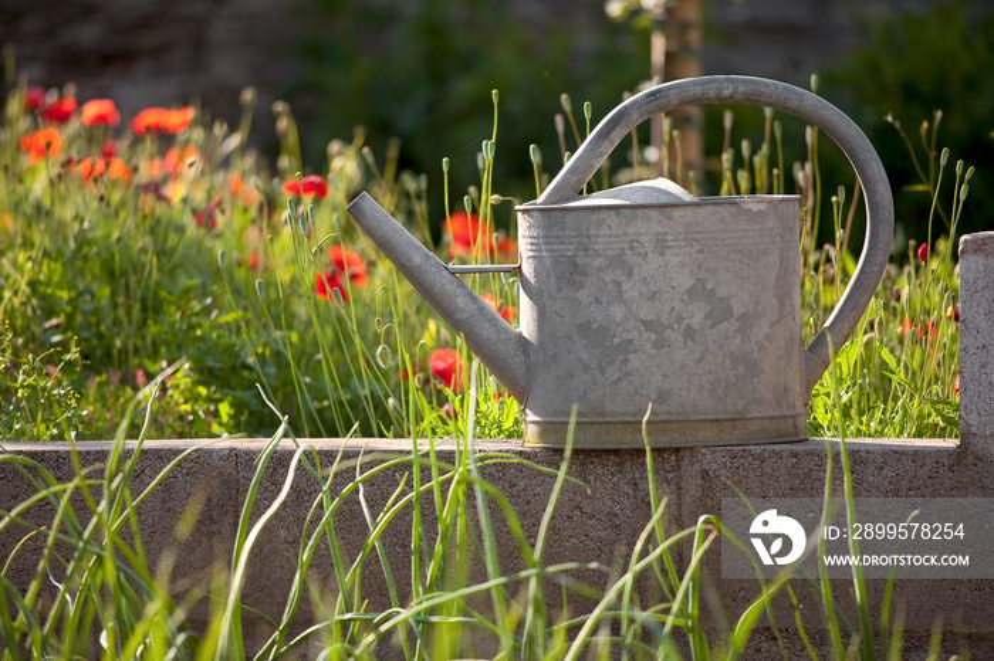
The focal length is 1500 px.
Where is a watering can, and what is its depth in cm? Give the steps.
Position in the image: (659, 292)
Opposite edges: (459, 331), (889, 250)
Size in the image = sqrt((889 - 459)^2 + (331 - 250)^2) = 438 px
Actual size ≈ 42.3 cm
Distance = focal length * actual size / size in the image = 1500 * 42.3 / 438 = 144.9 cm
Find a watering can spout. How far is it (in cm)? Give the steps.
Position in the image: (448, 295)
Opposite edges: (355, 199), (526, 392)
Size in the image = sqrt((526 - 355)^2 + (392 - 199)^2) = 258 px
Actual size ≈ 25.6 cm
Distance = focal length * actual size / size in the image = 1500 * 25.6 / 258 = 148.8 cm
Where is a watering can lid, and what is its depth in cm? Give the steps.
Position in the image: (638, 195)
Opposite edges: (564, 204), (696, 197)
Size in the image = sqrt((696 - 564)^2 + (204 - 197)^2) = 132 px
Actual size ≈ 12.8 cm
Distance = focal length * actual size / size in the image = 1500 * 12.8 / 132 = 145.5 cm
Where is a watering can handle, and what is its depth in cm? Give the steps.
Position in the image: (791, 107)
Opposite edges: (629, 98), (888, 257)
Size in the image = sqrt((888 - 629)^2 + (257 - 98)^2) = 304 px
Actual size ≈ 29.6 cm
Distance = focal length * actual size / size in the image = 1500 * 29.6 / 304 = 146.1 cm
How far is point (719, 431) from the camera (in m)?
1.46
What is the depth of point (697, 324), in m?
1.44
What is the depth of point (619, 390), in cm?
144.4
